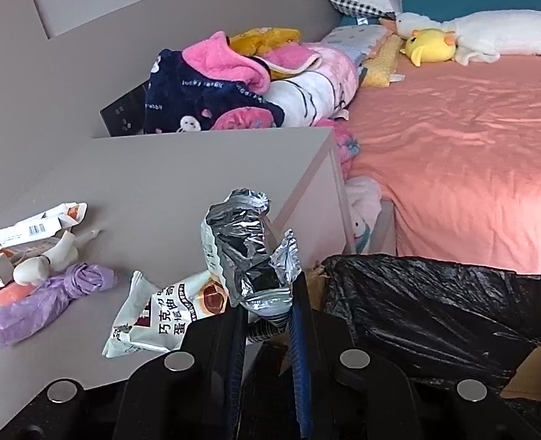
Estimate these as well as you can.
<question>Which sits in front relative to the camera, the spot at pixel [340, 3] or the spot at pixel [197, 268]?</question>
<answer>The spot at pixel [197, 268]</answer>
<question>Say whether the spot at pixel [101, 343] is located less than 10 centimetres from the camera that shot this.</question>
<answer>No</answer>
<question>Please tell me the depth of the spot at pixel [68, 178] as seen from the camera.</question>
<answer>56.2 centimetres</answer>
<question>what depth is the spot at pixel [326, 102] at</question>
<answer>90.0 centimetres</answer>
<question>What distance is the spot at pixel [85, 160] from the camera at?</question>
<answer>60.3 centimetres</answer>
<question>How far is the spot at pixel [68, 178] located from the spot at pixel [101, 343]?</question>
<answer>39.0 centimetres</answer>
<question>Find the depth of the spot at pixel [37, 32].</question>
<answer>53.5 centimetres</answer>
